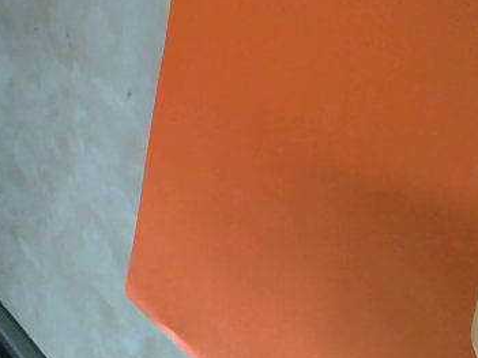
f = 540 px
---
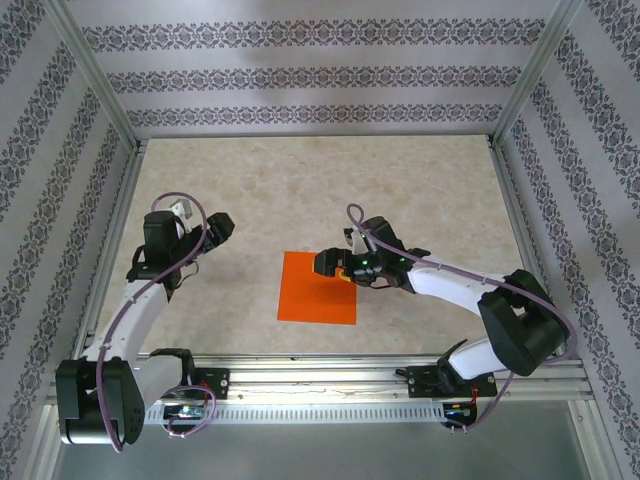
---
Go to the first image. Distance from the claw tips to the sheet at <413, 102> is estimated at 8.4 cm.
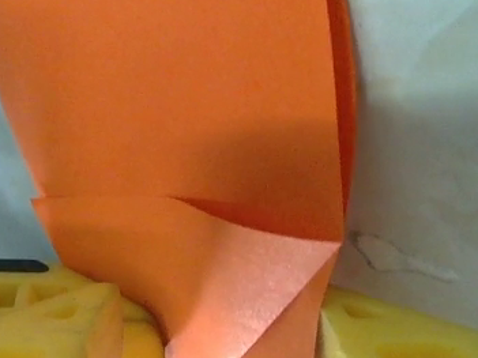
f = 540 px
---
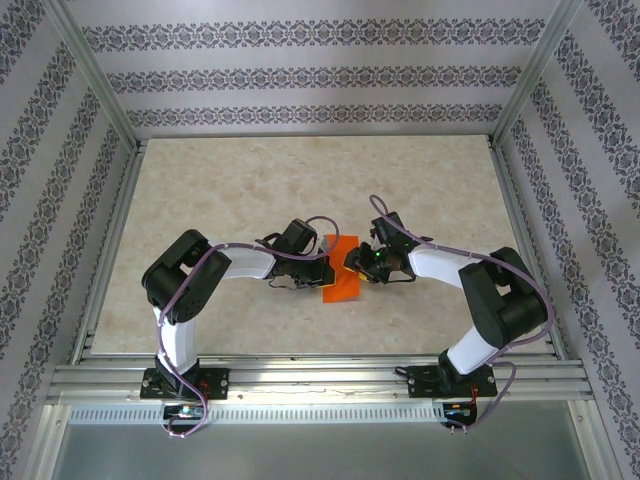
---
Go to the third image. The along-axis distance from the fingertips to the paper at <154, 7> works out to 2.9 cm.
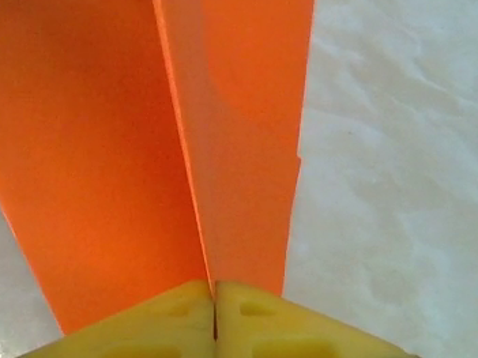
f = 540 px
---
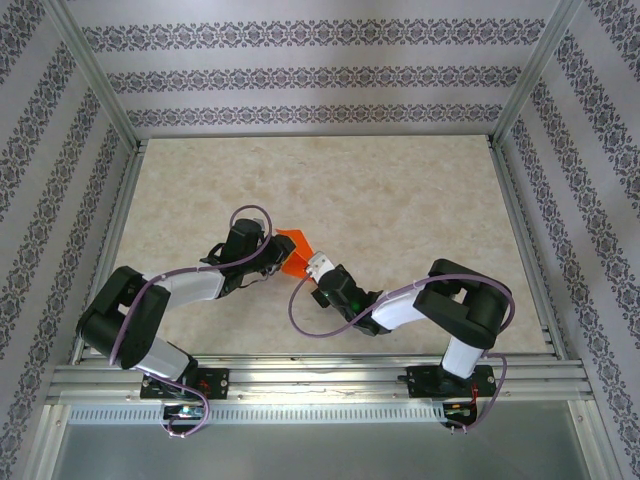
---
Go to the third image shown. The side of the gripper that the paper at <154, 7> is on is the left.
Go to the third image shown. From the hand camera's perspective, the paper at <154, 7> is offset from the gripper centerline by 4.6 cm up.
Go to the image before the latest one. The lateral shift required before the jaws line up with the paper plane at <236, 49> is 0.8 cm to the right.
